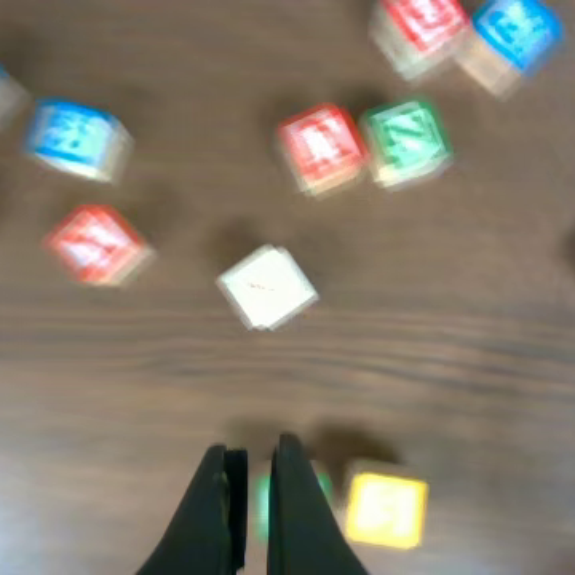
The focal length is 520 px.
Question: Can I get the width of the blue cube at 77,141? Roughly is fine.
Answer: about 4 cm

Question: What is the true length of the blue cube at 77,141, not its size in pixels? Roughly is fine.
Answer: about 5 cm

